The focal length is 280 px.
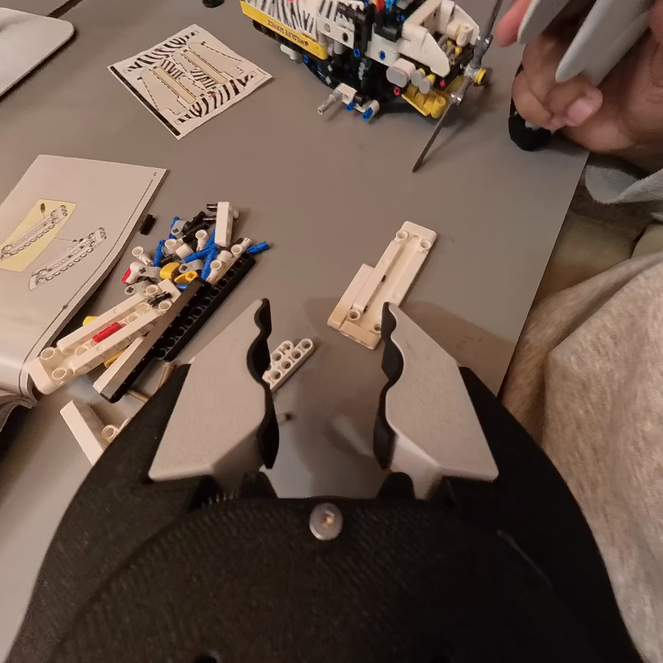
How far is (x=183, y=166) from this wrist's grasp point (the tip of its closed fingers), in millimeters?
187

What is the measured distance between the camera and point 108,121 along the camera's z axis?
256 mm

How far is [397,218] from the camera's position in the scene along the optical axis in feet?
0.640

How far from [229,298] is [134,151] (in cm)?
17.7

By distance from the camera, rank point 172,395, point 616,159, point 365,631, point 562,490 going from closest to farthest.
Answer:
point 365,631, point 562,490, point 172,395, point 616,159

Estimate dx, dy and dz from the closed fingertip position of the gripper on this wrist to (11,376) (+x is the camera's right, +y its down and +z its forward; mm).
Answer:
(-186, 41, 9)

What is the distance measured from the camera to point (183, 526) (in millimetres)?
49

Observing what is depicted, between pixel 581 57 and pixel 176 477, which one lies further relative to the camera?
pixel 581 57

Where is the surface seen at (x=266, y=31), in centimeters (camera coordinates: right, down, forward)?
(-5.8, -27.0, 25.1)

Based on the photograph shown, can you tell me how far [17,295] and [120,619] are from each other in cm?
23.9

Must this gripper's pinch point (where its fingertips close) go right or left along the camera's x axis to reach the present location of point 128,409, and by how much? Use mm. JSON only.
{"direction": "left", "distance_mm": 119}

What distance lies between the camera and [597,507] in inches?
4.47

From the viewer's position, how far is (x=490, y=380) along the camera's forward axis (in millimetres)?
153

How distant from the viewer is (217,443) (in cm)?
6.7

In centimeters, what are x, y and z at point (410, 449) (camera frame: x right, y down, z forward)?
(1.9, 2.9, 6.7)

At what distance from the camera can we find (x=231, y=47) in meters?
0.281

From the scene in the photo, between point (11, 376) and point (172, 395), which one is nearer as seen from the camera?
point (172, 395)

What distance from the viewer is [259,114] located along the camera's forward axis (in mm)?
243

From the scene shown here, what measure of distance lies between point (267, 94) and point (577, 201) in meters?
0.286

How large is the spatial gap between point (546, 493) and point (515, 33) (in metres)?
0.195

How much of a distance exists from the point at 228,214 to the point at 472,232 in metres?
0.166

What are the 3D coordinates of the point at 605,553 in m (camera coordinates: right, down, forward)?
(0.108, 0.088, 0.110)

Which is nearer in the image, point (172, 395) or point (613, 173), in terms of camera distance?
point (172, 395)

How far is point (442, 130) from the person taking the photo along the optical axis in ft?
0.719

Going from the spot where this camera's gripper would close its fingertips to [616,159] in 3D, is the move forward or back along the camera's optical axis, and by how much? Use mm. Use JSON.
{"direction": "forward", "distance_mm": 66}

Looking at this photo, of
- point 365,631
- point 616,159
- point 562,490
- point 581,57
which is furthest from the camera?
point 616,159

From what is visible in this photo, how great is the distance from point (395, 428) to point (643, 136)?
0.255m
